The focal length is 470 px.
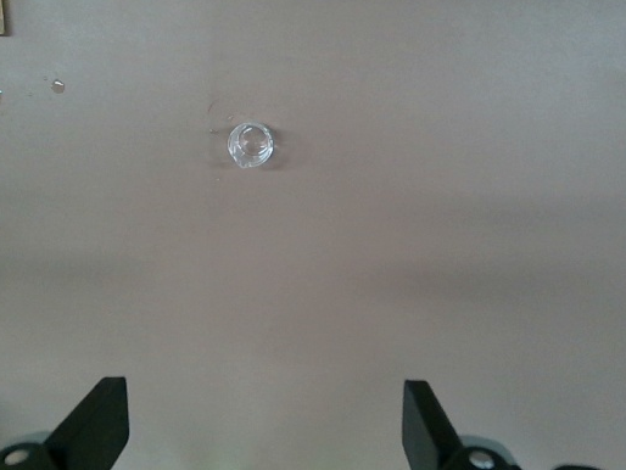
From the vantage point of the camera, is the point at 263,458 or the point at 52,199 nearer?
the point at 52,199

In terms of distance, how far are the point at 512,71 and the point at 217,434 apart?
628 mm

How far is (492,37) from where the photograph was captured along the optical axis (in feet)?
1.78

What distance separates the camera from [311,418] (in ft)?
2.26

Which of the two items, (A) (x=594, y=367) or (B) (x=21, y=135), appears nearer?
(B) (x=21, y=135)

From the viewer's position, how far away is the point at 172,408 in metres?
0.68

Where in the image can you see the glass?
(249,146)

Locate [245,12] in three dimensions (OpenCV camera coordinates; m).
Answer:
(-0.077, -0.255, 0.528)

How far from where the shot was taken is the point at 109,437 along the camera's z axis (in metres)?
0.14

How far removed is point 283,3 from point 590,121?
0.40 meters

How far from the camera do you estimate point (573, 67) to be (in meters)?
0.56

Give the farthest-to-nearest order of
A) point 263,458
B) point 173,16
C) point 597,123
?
point 263,458, point 597,123, point 173,16

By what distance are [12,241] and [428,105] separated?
0.55 m

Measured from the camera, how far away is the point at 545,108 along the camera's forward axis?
1.869 ft

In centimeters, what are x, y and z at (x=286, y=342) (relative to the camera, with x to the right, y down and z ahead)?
(-3.6, 14.7, 65.1)

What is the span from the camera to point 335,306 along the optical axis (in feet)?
2.09

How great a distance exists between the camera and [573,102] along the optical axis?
0.57 metres

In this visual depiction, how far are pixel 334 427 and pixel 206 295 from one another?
27.3cm
